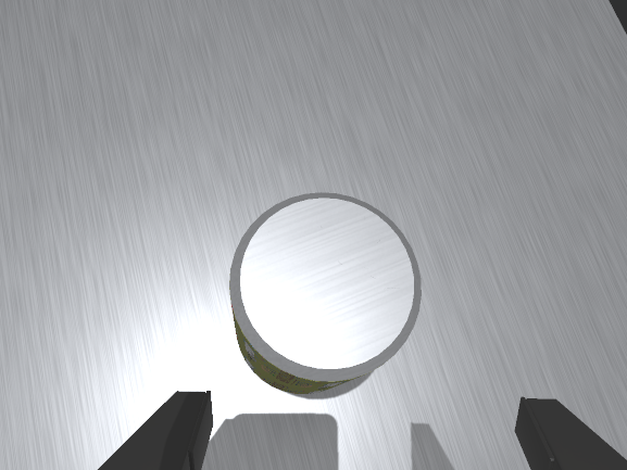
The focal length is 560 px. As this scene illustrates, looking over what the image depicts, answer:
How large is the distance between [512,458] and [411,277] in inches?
6.10

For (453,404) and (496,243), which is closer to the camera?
(453,404)

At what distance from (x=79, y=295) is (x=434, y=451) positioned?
0.209 metres

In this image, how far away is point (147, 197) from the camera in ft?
1.080

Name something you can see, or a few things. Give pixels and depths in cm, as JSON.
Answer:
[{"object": "can", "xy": [322, 292], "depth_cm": 21.0}]

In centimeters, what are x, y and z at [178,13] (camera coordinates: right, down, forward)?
(-8.9, -14.6, 37.1)

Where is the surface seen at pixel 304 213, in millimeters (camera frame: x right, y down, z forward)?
(-3, -8, 219)

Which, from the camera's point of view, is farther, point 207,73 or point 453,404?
point 207,73

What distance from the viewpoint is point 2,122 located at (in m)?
0.334

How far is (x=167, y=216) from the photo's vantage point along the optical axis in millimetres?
327

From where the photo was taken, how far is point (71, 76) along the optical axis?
34.8 cm

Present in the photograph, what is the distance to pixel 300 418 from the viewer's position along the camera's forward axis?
0.300m

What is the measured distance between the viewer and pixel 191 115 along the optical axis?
1.145 feet

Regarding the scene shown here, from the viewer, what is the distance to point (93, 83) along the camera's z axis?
0.349 metres

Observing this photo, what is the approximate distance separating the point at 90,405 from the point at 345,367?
160 millimetres

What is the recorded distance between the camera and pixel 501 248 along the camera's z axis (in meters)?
0.343

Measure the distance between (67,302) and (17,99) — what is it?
131mm
